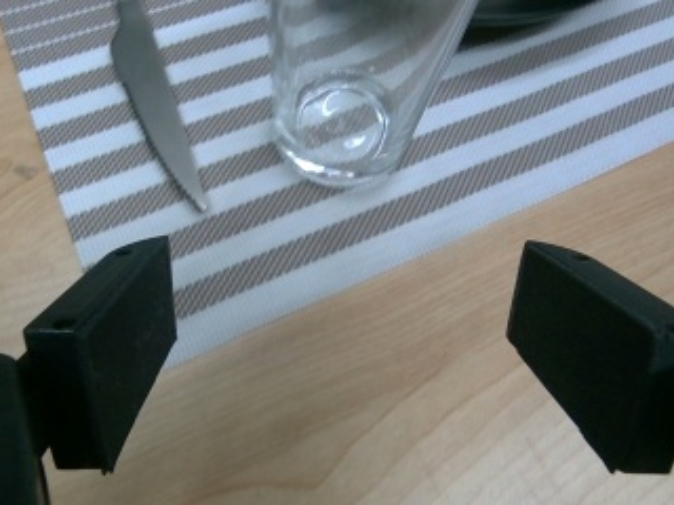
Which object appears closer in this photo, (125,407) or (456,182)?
(125,407)

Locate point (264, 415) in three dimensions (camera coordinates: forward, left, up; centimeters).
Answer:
(15.7, 2.5, -5.7)

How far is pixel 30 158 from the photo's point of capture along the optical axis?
18.0 cm

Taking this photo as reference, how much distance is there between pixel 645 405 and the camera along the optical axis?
0.238 ft

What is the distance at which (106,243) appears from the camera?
17.1 cm

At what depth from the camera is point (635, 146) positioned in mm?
213

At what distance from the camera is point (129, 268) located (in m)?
0.08

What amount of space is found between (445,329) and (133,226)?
0.13 metres

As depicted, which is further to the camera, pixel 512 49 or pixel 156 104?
pixel 512 49

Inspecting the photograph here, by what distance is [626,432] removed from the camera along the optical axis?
0.07m

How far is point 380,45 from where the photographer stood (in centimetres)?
12.1

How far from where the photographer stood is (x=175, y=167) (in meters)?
0.18

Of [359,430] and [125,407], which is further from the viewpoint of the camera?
[359,430]

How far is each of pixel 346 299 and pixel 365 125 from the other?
0.06 meters

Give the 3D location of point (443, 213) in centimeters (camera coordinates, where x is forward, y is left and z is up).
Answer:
(19.1, -4.3, 1.6)

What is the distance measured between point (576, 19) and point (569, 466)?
0.681 feet

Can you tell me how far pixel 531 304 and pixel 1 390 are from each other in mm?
94
